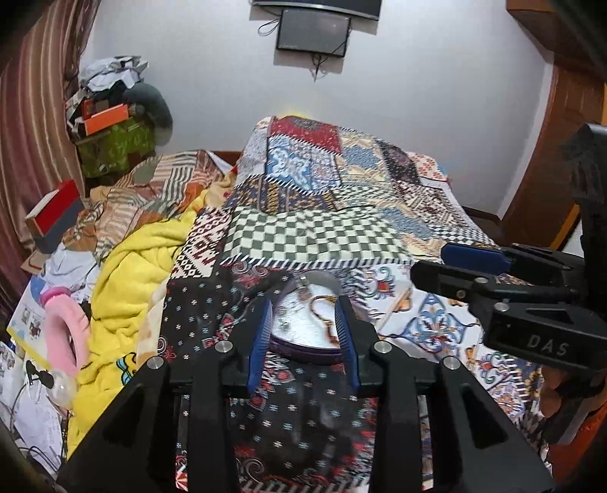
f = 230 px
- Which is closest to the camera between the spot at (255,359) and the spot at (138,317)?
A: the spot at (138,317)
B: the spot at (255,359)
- B
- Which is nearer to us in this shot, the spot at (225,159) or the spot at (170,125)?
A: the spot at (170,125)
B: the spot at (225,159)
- B
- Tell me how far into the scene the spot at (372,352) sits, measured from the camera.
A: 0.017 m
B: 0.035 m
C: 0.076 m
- C
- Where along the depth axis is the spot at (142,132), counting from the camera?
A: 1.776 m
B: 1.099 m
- B
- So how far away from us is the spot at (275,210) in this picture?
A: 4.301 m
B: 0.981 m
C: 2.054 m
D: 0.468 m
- D
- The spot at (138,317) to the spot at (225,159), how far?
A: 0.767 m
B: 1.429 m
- A
